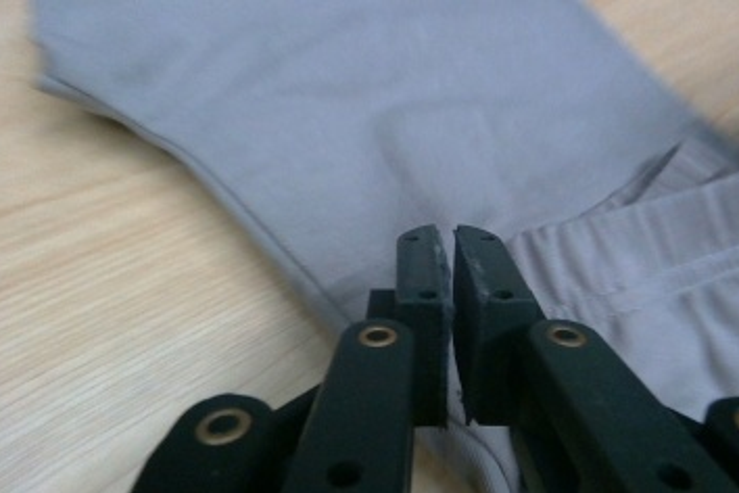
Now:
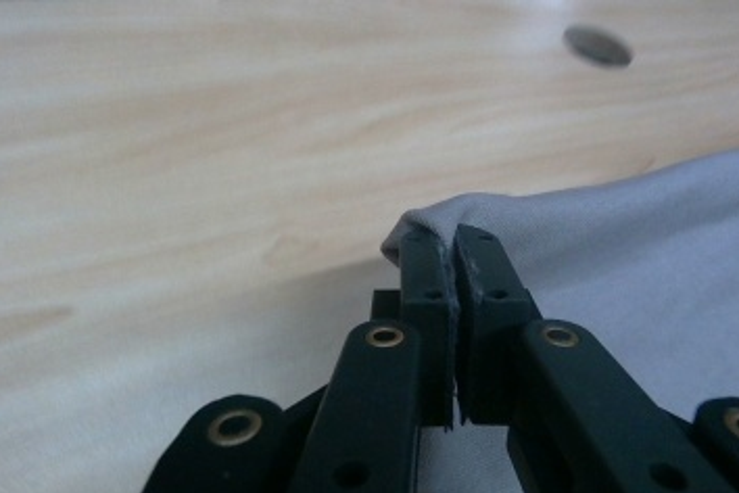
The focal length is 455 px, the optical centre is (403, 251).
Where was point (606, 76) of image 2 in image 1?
out of view
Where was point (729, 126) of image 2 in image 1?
out of view
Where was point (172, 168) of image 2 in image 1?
out of view
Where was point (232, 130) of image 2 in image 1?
out of view
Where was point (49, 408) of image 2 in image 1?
out of view
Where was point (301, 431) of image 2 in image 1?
on the gripper
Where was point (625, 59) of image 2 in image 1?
out of view
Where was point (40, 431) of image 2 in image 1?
out of view
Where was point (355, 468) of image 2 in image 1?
on the gripper
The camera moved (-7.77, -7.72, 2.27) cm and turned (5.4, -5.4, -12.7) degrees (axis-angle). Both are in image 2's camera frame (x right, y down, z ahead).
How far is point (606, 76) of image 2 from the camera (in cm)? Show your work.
Same point in image 1: out of view, so can't triangulate
Depth ≈ 29.2 cm
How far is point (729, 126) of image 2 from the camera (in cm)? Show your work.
Same point in image 1: out of view, so can't triangulate
Depth ≈ 28.4 cm
